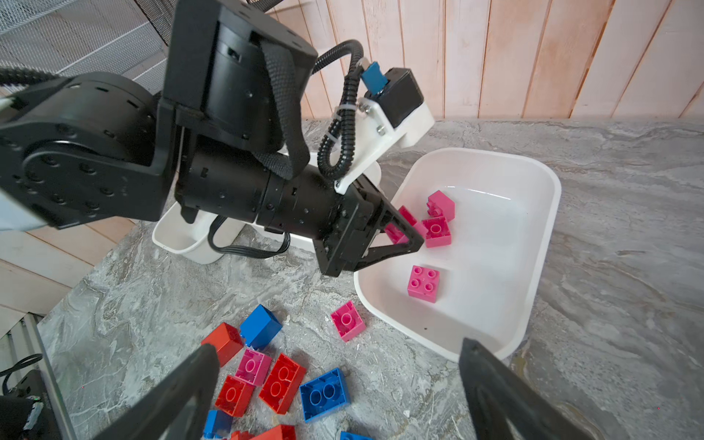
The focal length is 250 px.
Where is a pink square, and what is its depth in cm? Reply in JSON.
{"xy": [253, 369], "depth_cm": 30.3}
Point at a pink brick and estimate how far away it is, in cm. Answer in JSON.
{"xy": [424, 280], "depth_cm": 29.7}
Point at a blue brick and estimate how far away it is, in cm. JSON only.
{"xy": [323, 393], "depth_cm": 26.1}
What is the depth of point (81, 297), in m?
0.551
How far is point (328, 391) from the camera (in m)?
0.268
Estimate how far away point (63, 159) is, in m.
0.114
